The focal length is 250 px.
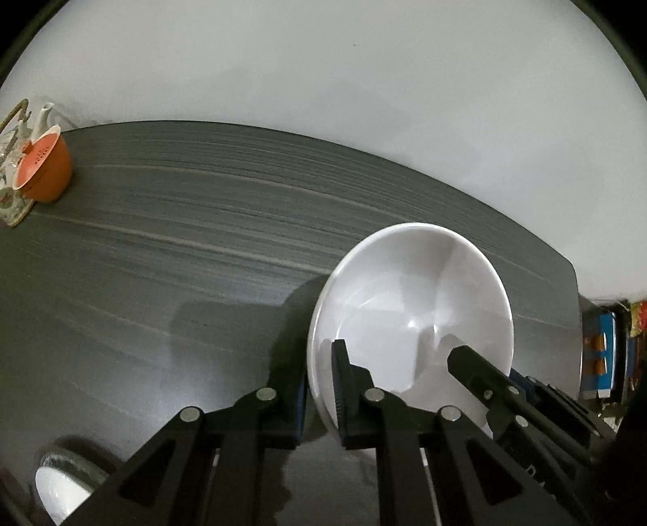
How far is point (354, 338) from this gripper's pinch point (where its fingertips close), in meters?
0.024

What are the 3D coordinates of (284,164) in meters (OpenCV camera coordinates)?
(-0.031, -0.097, 0.204)

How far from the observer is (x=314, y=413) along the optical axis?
15.2 cm

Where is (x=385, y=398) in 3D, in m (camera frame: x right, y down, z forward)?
(0.021, 0.039, 0.071)

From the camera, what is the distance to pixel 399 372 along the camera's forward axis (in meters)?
0.145

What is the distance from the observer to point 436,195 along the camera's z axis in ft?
0.771

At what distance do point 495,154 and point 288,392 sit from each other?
11.25 inches

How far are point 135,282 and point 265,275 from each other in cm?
10.2

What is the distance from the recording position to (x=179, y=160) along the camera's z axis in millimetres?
184

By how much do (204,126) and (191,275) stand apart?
0.520 feet

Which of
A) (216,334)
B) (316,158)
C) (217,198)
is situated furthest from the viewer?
(316,158)

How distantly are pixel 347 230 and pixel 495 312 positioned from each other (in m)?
0.127

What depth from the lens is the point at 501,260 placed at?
0.771 ft

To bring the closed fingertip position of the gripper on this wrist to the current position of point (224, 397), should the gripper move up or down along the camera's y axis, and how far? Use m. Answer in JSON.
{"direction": "down", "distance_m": 0.047}

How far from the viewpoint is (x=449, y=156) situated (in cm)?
21.7

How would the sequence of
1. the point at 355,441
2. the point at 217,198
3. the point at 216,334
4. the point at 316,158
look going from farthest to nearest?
the point at 316,158 > the point at 217,198 > the point at 216,334 > the point at 355,441

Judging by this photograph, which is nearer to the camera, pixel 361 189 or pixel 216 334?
pixel 216 334

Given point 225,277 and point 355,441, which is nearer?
point 355,441

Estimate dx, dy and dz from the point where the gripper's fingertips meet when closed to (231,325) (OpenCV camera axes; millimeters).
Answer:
(-59, -1, 28)

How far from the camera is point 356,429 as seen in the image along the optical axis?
6.2cm

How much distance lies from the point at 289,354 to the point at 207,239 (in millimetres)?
102

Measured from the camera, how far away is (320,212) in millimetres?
197

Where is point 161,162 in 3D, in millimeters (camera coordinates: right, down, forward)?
(-147, -105, 180)

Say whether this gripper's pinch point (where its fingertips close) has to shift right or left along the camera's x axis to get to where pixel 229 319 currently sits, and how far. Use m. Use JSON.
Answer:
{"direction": "left", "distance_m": 0.061}

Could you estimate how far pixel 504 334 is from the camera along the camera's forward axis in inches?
4.43

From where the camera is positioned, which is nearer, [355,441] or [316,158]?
[355,441]
